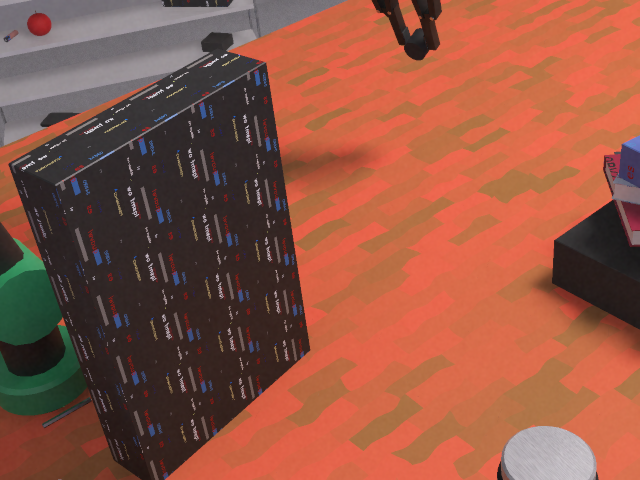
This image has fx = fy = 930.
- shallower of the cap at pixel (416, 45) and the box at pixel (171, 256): The box
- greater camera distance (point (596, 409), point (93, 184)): Point (596, 409)
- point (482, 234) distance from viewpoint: 1.042 meters
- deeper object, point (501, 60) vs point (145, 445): Point (501, 60)
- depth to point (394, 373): 0.880 meters
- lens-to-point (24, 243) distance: 1.126 meters
